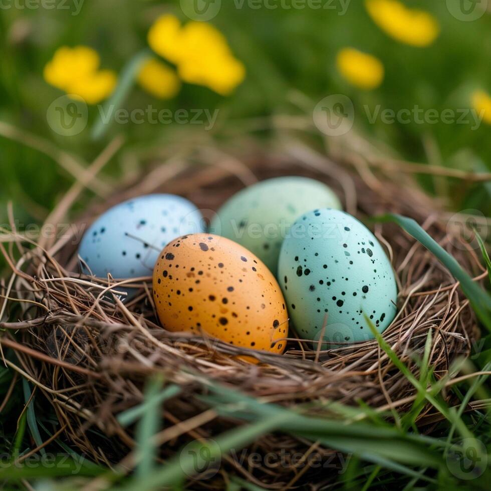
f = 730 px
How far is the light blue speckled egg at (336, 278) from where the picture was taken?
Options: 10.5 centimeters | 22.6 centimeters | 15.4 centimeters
22.6 centimeters

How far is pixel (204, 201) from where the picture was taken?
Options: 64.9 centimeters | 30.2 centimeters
30.2 centimeters

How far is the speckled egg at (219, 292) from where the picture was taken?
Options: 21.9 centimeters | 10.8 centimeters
21.9 centimeters

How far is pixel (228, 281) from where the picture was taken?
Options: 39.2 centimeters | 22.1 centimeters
22.1 centimeters

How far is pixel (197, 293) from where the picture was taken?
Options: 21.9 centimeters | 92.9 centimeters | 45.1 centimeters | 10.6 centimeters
21.9 centimeters

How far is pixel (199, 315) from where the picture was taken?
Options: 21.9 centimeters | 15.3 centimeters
21.9 centimeters

